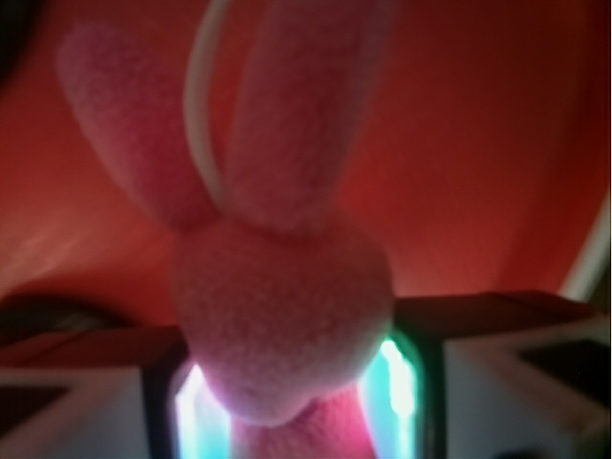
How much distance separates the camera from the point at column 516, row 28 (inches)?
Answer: 3.4 in
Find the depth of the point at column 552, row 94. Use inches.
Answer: 3.7 in
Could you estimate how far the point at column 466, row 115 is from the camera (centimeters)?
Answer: 9.6 cm
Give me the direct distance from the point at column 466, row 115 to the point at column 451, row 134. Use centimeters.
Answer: 0.7 cm
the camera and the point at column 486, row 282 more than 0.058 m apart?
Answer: yes
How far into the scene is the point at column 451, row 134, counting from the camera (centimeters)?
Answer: 9.8 cm
